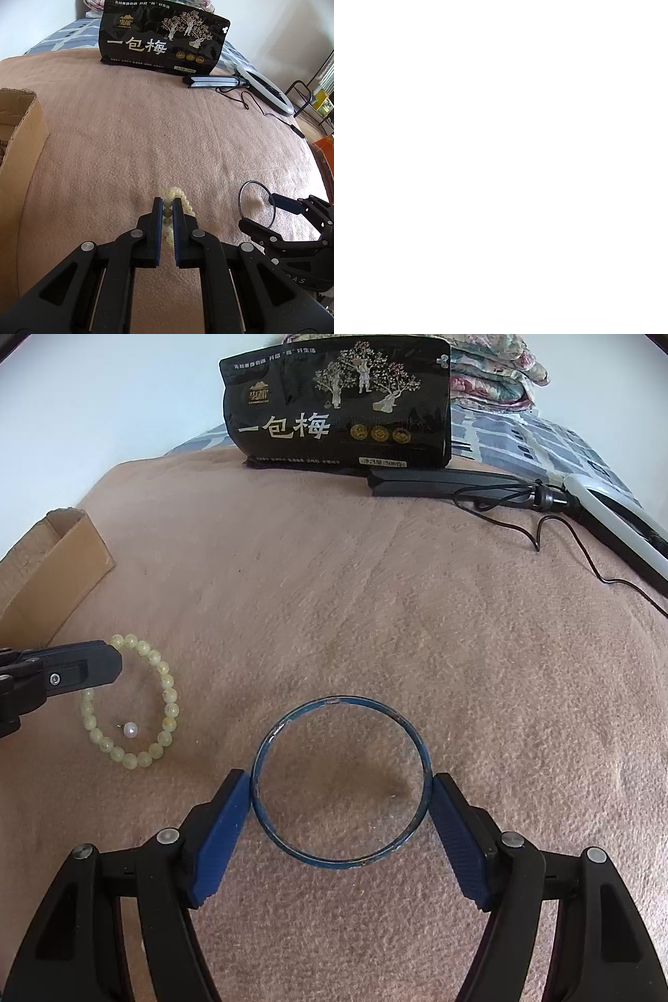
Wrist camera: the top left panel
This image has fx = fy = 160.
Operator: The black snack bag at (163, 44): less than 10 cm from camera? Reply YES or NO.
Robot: NO
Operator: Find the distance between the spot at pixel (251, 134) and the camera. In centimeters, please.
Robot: 26.8 cm
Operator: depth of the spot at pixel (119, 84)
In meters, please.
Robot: 0.232 m
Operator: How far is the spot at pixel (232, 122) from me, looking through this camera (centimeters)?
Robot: 26.5 cm
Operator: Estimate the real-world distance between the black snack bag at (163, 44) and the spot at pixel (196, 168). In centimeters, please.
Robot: 23.3 cm
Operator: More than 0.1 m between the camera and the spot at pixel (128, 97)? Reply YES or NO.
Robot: YES
